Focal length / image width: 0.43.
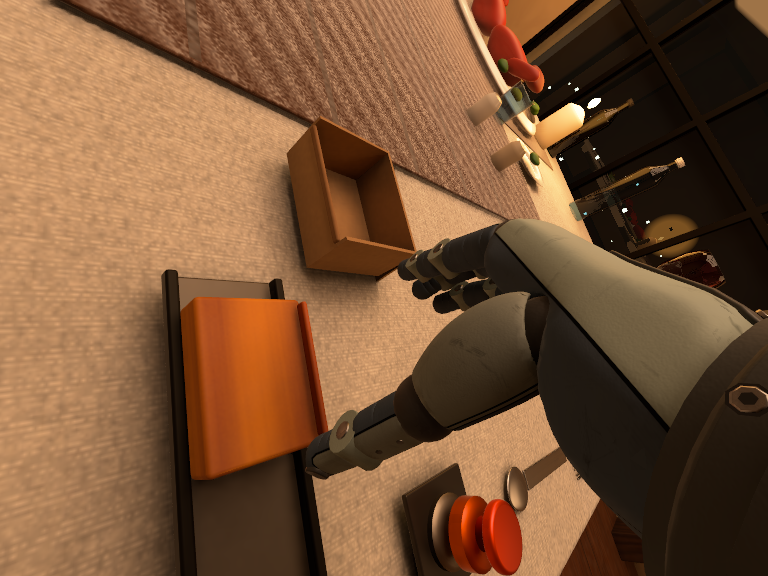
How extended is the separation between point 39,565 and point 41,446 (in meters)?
0.048

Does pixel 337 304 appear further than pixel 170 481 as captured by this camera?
Yes

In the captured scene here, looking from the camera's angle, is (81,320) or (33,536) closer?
(33,536)

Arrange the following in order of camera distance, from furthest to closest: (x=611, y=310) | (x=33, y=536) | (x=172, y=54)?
1. (x=172, y=54)
2. (x=33, y=536)
3. (x=611, y=310)

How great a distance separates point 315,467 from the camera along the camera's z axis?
0.379 ft

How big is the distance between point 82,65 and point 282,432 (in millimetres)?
280

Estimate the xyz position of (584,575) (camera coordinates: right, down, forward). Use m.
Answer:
(1.161, 1.665, 1.987)

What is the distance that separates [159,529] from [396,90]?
63.3 centimetres

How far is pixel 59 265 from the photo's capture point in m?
0.188

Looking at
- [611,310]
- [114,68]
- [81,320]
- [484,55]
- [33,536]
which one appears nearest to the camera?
[611,310]

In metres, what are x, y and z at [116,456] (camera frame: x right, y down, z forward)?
(-0.138, 0.087, 0.177)

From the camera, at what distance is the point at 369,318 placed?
0.349 m

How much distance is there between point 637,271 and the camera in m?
0.070

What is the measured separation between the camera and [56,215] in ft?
0.640

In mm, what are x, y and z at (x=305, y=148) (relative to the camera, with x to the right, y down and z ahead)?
(-71, -126, 309)

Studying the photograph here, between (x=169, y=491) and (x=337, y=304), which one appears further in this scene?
(x=337, y=304)

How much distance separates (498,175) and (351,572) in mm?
838

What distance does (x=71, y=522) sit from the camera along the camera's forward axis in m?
0.158

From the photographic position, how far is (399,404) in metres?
0.093

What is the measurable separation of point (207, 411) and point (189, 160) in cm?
20.0

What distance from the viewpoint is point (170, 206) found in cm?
24.4

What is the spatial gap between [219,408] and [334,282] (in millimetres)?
178

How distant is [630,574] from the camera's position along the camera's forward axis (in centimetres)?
245.3
